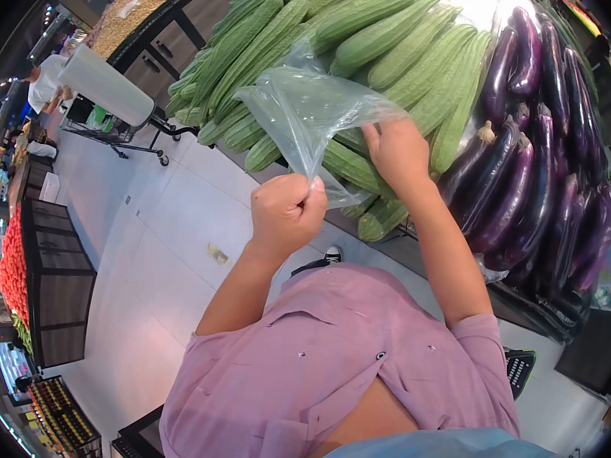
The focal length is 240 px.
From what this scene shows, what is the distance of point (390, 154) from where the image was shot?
28.3 centimetres

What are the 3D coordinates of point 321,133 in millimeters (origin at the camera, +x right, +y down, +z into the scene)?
(16, -102, 235)

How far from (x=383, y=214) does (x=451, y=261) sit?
159 millimetres

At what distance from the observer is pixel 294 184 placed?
0.239m

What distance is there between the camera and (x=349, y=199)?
0.327 m

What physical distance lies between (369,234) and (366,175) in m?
0.119

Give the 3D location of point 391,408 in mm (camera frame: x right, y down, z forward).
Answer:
(79, 165, 158)

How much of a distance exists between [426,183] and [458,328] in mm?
209

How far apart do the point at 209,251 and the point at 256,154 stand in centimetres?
118.4

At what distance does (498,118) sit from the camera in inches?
11.82

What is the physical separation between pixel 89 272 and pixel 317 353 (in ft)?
9.034

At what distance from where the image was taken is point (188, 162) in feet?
5.241

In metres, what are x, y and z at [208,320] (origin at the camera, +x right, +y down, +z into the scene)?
(-0.144, 0.135, 0.310)

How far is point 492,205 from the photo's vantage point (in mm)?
346

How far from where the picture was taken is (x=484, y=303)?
10.05 inches

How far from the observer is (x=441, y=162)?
33.6 centimetres

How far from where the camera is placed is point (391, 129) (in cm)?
27.8
